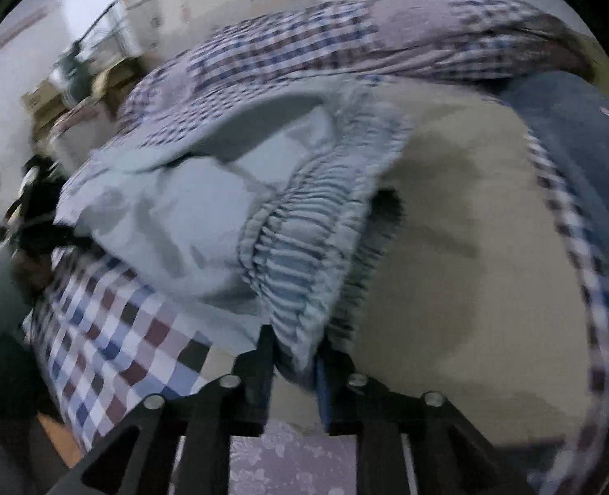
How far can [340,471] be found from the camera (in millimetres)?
106

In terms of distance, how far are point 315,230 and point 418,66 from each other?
67.4 centimetres

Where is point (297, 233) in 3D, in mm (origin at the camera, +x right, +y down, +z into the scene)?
(-3, -6, 110)

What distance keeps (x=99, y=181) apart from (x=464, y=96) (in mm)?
1013

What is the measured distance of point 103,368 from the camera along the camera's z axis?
16.9 centimetres

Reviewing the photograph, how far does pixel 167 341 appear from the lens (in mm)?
185

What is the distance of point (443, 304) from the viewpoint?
128 mm

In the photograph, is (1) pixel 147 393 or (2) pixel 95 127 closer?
(1) pixel 147 393

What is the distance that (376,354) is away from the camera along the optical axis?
0.12 m

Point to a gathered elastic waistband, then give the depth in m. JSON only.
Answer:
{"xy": [296, 244], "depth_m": 0.108}

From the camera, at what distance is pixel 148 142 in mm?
610

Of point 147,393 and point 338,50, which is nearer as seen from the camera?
point 147,393

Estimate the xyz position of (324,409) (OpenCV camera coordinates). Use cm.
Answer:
(0.7, 5.0, 6.7)

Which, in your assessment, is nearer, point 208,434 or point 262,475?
point 208,434

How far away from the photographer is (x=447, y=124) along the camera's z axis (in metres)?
0.22

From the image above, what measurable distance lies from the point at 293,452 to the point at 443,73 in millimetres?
790

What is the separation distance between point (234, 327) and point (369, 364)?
0.10 metres

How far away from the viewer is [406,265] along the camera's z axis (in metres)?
0.15
